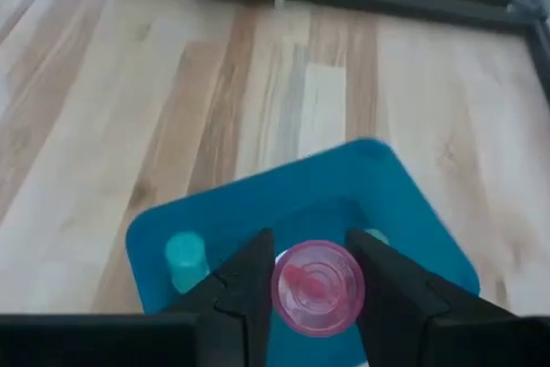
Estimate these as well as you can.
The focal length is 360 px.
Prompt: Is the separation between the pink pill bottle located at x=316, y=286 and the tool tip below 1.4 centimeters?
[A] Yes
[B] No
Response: B

